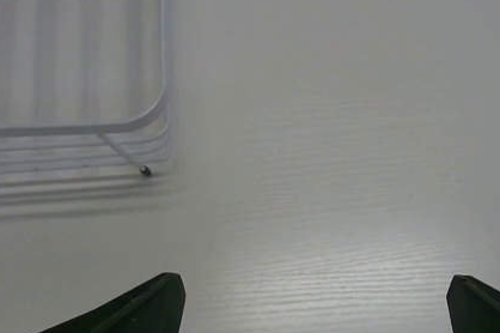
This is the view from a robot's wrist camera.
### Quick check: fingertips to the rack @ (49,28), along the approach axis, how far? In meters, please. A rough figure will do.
0.25

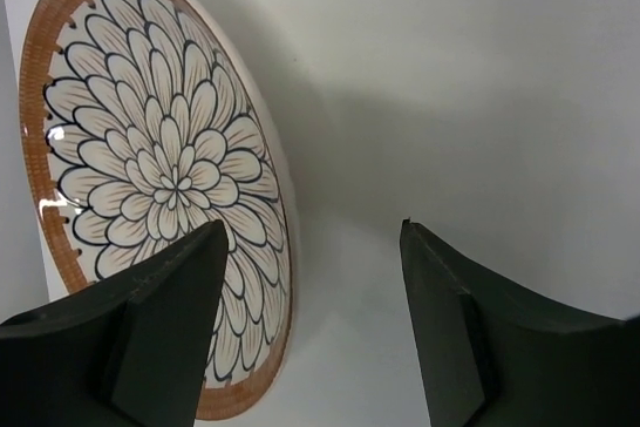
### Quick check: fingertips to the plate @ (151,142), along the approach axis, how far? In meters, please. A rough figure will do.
0.07

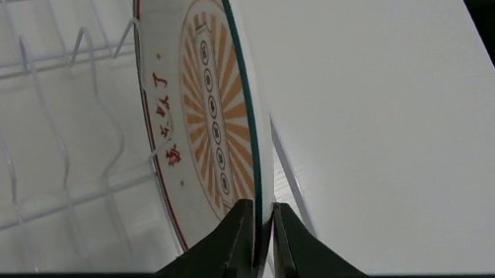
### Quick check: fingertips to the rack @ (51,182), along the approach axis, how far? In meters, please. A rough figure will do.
0.10

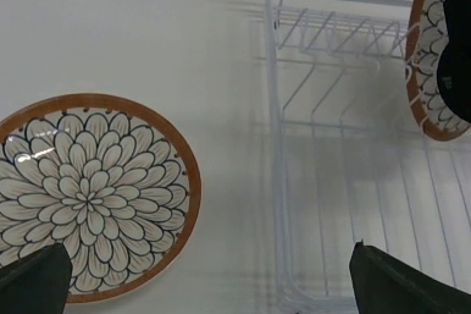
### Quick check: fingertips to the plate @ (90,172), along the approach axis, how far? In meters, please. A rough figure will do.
0.22

